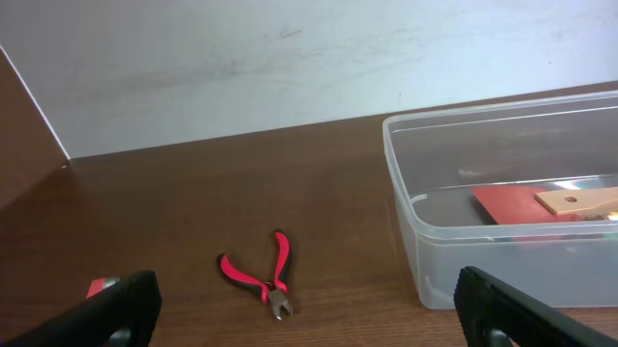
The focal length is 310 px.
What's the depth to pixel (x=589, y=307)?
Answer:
around 9 in
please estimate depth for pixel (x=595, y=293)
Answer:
around 9 in
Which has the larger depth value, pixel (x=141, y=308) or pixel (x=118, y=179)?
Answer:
pixel (x=118, y=179)
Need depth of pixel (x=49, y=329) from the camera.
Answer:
around 2 in
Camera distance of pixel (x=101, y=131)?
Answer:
around 26 in
